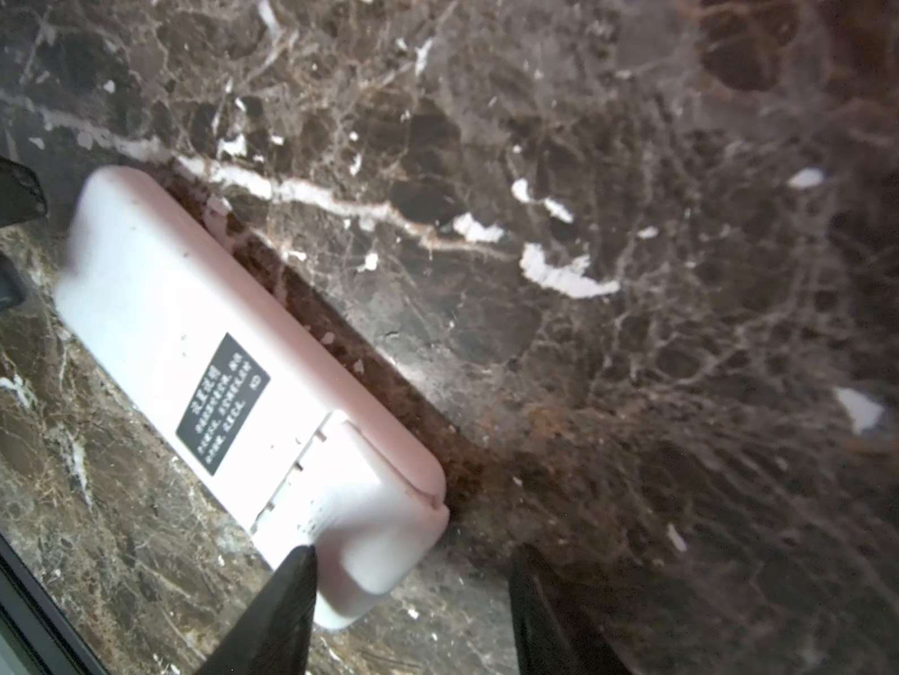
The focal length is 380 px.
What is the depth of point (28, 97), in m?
0.140
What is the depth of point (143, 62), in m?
0.119
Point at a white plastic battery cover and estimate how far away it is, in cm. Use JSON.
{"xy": [326, 476], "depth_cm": 9.3}
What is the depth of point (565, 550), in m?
0.094
